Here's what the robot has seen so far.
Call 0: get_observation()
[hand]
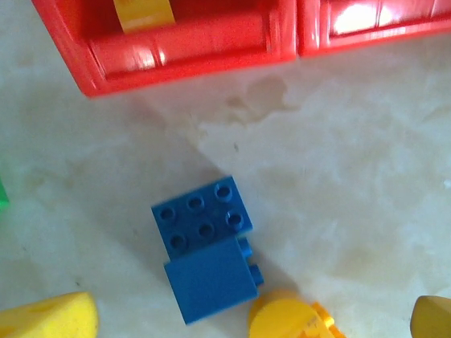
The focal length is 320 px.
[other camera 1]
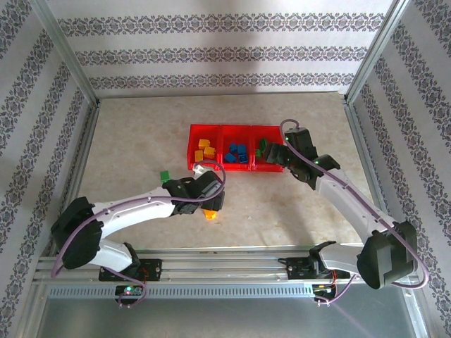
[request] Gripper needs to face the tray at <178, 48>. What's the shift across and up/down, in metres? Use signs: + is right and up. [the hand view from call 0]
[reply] [-0.040, 0.069]
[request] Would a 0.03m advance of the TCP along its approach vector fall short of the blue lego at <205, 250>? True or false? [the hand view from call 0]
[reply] true
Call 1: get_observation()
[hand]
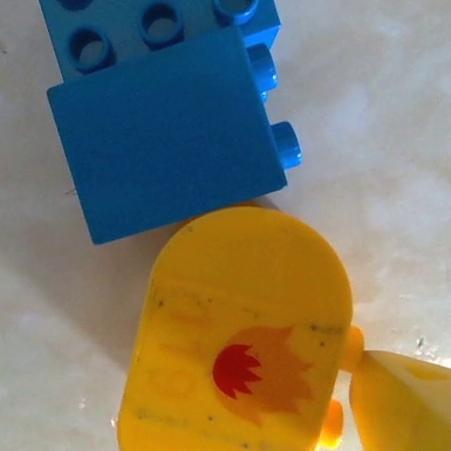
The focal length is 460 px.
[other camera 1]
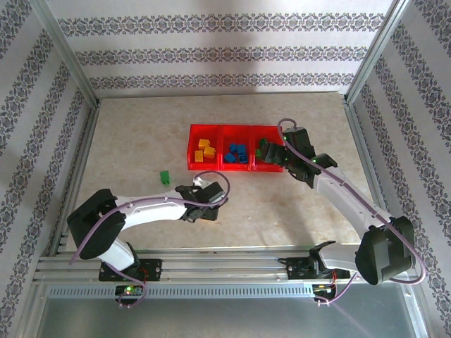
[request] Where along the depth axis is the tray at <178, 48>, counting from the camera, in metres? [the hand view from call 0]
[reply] 0.165
